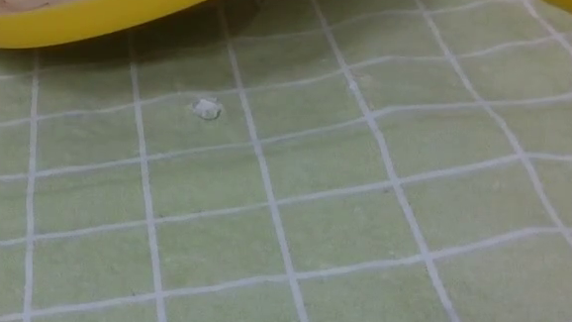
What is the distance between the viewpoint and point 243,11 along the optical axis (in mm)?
458

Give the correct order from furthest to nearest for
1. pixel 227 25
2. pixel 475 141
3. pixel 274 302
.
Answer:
pixel 227 25 > pixel 475 141 > pixel 274 302

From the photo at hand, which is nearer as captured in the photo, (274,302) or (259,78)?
(274,302)

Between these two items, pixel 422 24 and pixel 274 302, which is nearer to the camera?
pixel 274 302

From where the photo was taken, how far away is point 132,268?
1.057 ft

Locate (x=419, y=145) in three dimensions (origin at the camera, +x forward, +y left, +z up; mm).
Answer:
(373, -53, 6)

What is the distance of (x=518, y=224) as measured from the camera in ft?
1.107

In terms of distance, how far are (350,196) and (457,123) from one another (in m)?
0.063

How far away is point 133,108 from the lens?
0.398 metres

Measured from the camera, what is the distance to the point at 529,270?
12.61 inches

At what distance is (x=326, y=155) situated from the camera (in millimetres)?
371

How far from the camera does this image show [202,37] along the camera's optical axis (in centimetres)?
44.2

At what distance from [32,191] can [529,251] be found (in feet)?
0.627

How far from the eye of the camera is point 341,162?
36.6cm

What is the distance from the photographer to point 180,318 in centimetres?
30.4

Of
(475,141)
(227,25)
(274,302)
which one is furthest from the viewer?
(227,25)

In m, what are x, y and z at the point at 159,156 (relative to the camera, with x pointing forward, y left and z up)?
(0.372, 0.053, 0.002)

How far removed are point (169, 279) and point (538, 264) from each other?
12.8 cm

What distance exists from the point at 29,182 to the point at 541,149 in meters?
0.206

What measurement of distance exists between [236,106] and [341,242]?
0.095 metres

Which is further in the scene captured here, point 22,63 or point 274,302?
point 22,63

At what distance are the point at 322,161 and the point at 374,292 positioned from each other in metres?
0.073

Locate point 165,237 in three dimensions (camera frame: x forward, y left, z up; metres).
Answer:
(0.335, 0.045, -0.029)
